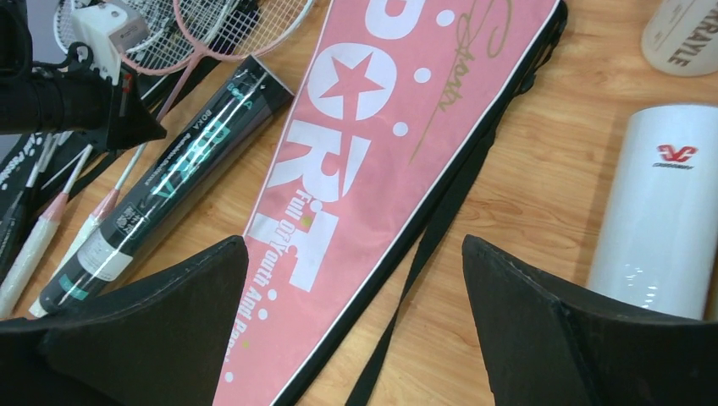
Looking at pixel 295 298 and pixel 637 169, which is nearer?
pixel 637 169

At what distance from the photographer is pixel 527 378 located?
9.3 cm

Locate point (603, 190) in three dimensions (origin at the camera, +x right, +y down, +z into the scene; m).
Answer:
(0.216, -0.009, 0.313)

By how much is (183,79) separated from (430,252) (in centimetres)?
40.0

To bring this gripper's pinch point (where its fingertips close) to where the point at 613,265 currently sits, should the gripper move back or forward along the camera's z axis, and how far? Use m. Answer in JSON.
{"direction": "forward", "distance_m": 0.107}

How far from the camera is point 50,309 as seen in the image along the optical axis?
0.432 metres

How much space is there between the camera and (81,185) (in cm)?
53.9

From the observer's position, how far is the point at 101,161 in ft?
1.762

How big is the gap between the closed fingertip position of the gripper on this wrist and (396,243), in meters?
0.212

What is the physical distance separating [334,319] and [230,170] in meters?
0.227

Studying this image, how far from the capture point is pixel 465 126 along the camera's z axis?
13.75 inches

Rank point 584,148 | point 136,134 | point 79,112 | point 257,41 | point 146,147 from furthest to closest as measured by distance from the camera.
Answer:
point 146,147 → point 257,41 → point 136,134 → point 79,112 → point 584,148

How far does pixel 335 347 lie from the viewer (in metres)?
0.363

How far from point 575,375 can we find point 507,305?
1.27 inches

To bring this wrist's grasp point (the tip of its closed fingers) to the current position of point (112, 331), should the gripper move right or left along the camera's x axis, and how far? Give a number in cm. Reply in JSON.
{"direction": "left", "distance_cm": 4.0}

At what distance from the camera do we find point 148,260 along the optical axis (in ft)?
1.549

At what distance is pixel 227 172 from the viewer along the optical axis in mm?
457

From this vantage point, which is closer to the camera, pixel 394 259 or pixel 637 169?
pixel 637 169

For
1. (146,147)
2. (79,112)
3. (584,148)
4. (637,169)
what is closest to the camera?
(637,169)

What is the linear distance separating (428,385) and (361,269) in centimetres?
12.2

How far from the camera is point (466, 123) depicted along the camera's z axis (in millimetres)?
349

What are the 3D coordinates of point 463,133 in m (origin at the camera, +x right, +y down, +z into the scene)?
(0.104, -0.065, 0.349)

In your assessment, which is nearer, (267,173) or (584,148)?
(584,148)

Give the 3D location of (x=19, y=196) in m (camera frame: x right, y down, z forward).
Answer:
(-0.496, -0.006, 0.531)

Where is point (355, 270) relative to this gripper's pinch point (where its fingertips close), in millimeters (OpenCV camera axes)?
(6, 51, 213)

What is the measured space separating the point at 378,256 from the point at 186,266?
0.263m

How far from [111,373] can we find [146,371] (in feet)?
0.039
